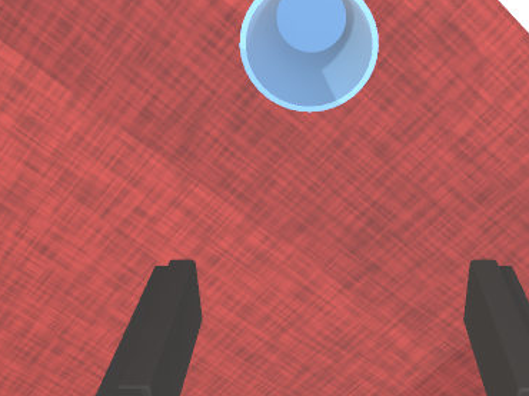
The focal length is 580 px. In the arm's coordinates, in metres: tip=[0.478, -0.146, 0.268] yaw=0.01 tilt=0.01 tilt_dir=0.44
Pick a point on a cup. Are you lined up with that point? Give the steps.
Cup: pixel (309, 43)
Spot straight below the gripper: (326, 60)
Gap right in the image ~ -0.010 m
Gap up in the image ~ 0.006 m
Image right, in the arm's axes = (cos(yaw), sin(yaw)) = (cos(0.01), sin(0.01)) = (1.000, 0.010)
Image up, in the arm's axes = (-sin(yaw), cos(yaw)) = (-0.010, 1.000)
Move = gap right * image right + gap up * image up = -0.010 * (1.000, 0.010) + 0.006 * (-0.010, 1.000) = (-0.010, 0.006) m
New position = tip + move = (0.478, -0.146) + (-0.010, 0.006) = (0.468, -0.140) m
Length of the move = sqrt((-0.010)**2 + 0.006**2) = 0.012 m
Lined up (within 0.02 m)? 0.012 < 0.02, so yes
